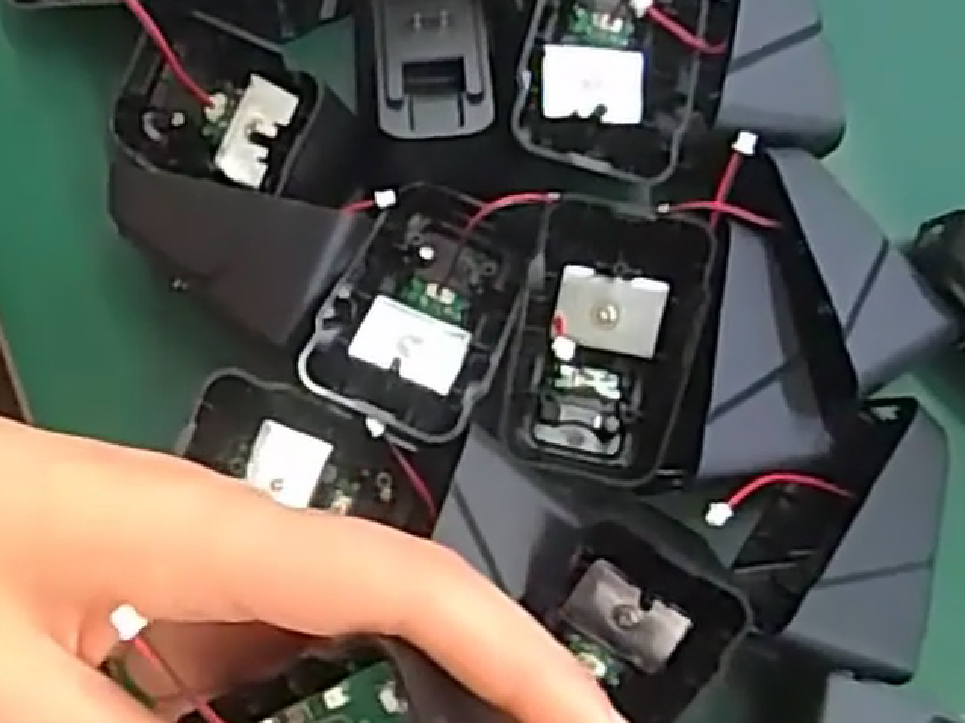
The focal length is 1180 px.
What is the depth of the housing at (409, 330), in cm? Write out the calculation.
Endpoints: (477, 202), (363, 414)
Physical size: about 6.3 cm
Size in the image = sqrt((477 - 363)^2 + (414 - 202)^2) = 241 px
Depth = focal length * physical size / size in the image = 1180 * 6.3 / 241 = 30.8 cm
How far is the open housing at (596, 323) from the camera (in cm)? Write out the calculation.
Endpoints: (636, 209), (577, 476)
Physical size: about 7.1 cm
Size in the image = sqrt((636 - 577)^2 + (476 - 209)^2) = 273 px
Depth = focal length * physical size / size in the image = 1180 * 7.1 / 273 = 30.7 cm
